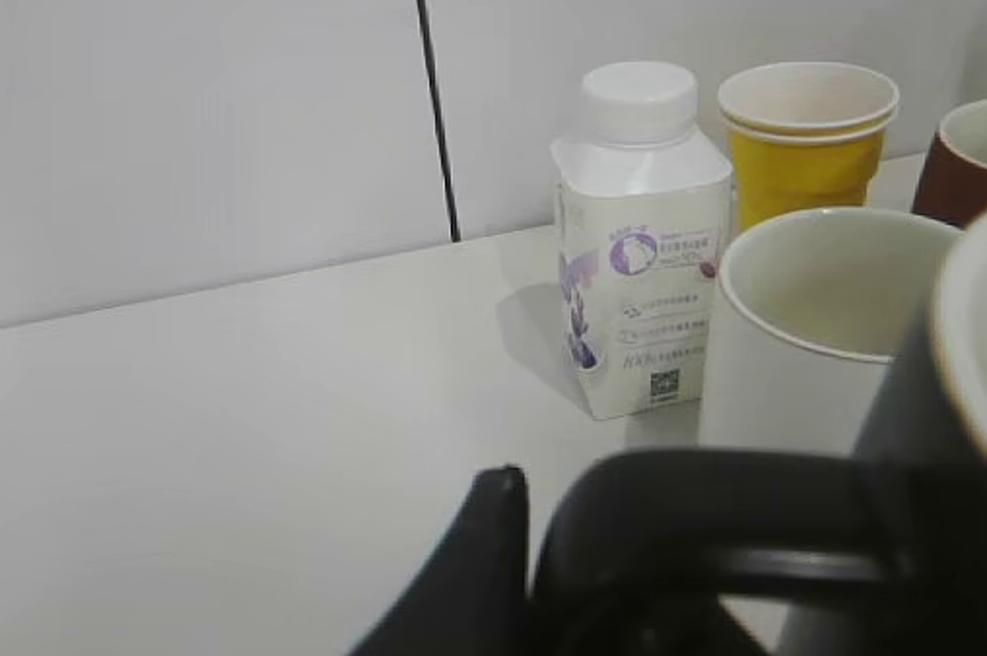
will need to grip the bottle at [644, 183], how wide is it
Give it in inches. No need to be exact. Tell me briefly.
Measured across, the bottle at [644, 183] comes to 2 in.
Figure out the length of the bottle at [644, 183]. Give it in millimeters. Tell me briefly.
From one end to the other, the bottle at [644, 183] is roughly 124 mm.
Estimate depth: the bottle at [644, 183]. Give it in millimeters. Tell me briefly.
The distance from the camera to the bottle at [644, 183] is 310 mm.
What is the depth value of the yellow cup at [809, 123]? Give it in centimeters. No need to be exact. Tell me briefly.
The z-distance from the camera to the yellow cup at [809, 123] is 37 cm.
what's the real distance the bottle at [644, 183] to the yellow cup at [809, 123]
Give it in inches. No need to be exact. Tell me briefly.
The estimated distance from the yellow cup at [809, 123] to the bottle at [644, 183] is 4 in.
